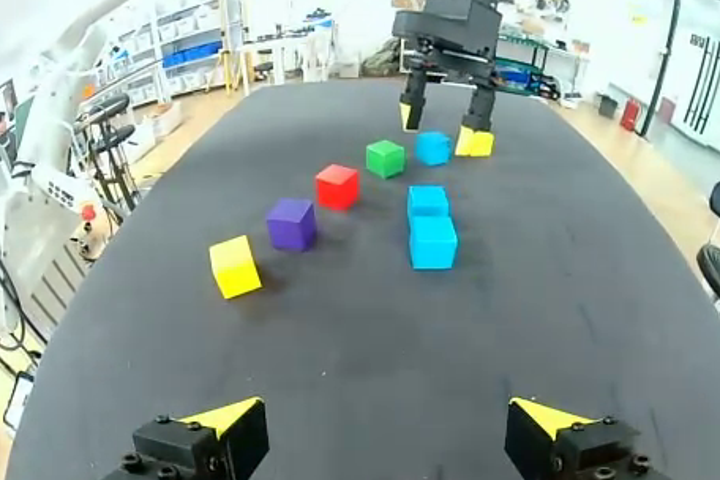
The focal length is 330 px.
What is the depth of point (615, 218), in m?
0.334
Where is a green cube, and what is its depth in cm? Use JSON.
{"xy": [386, 157], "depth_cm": 32.9}
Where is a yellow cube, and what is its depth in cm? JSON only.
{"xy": [232, 259], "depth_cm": 21.1}
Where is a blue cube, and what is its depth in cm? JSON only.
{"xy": [431, 234], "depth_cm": 24.2}
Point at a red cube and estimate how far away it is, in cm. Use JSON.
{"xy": [337, 183], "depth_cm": 28.1}
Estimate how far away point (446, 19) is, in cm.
23.6
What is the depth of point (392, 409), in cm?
18.2
